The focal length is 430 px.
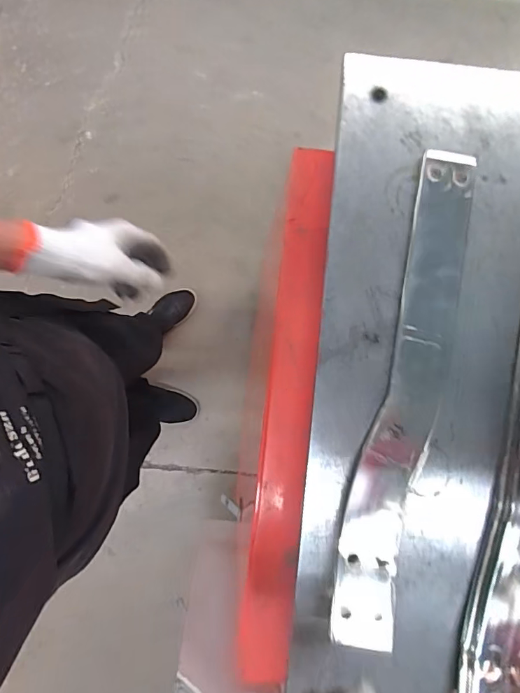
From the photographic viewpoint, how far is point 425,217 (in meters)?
0.47

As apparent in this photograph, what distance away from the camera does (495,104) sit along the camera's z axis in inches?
18.64

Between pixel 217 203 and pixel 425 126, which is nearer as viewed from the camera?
pixel 425 126

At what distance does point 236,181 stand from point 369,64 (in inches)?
34.99

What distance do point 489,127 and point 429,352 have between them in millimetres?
264

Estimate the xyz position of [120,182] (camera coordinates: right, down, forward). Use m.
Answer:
(-0.441, -0.528, 1.290)

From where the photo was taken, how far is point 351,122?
18.47 inches

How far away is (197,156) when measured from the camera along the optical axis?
4.336ft

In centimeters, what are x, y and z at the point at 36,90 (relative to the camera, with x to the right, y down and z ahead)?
(-72.0, -83.4, 128.5)

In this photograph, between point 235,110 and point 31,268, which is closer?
point 31,268

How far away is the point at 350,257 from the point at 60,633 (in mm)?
1523

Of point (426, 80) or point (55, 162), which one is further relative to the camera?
point (55, 162)

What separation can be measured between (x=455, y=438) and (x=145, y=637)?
1.38m

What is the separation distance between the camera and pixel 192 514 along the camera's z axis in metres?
1.33

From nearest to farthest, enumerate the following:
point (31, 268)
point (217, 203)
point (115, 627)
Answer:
point (31, 268) → point (217, 203) → point (115, 627)

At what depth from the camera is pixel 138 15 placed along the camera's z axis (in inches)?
50.80

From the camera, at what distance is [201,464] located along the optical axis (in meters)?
1.33

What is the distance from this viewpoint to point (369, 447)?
0.46 m

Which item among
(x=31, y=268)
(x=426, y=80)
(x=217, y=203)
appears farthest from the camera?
(x=217, y=203)

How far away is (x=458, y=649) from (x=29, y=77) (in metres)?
1.69

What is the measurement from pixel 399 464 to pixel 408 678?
0.21 meters

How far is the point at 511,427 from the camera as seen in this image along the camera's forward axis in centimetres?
46.3

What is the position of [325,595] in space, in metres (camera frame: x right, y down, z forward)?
(0.063, 0.244, 0.457)
